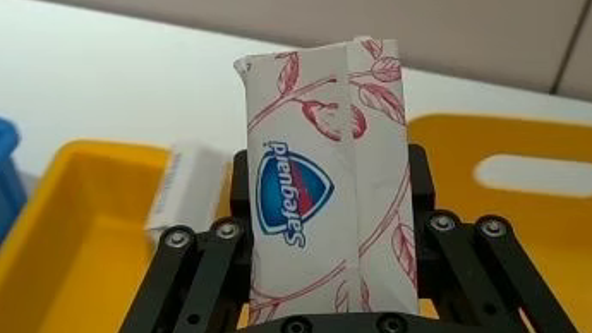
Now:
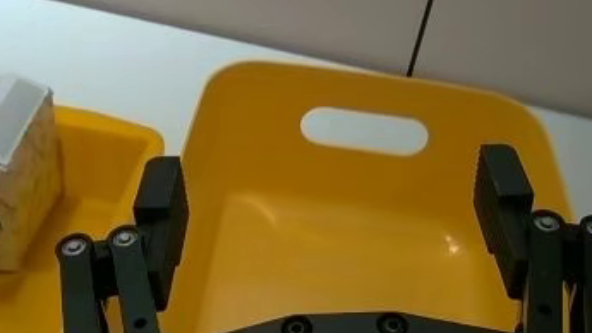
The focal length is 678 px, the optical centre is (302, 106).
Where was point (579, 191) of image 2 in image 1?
out of view
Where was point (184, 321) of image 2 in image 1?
out of view
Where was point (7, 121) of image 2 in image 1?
[199, 194]
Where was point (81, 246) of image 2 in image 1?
on the gripper
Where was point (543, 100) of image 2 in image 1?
out of view
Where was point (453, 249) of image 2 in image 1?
out of view
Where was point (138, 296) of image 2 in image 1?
on the gripper
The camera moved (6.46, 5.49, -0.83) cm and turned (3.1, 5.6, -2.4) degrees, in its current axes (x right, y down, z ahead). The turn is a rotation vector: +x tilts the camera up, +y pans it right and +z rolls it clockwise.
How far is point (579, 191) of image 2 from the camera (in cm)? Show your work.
Same point in image 1: out of view, so can't triangulate
Depth by eye ≈ 53.1 cm
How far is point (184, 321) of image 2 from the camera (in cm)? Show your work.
Same point in image 1: out of view, so can't triangulate
Depth by eye ≈ 38.8 cm
